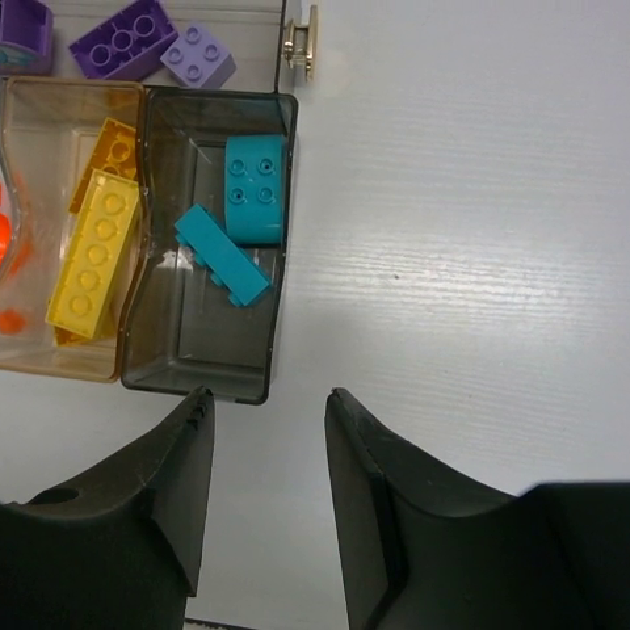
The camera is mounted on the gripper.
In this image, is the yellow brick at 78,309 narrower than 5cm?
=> yes
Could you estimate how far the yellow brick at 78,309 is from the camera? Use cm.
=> 30.5cm
